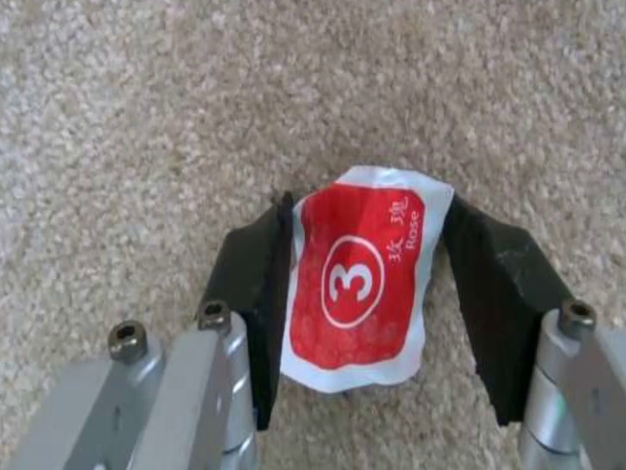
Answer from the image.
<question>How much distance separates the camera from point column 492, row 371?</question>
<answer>About 0.095 m.</answer>
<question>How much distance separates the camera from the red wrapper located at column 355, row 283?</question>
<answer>About 0.122 m.</answer>
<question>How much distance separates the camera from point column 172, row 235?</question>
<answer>About 0.137 m.</answer>
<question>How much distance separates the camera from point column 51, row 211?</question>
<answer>About 0.140 m.</answer>
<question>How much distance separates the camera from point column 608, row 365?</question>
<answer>About 0.064 m.</answer>
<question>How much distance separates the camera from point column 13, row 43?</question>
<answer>About 0.140 m.</answer>
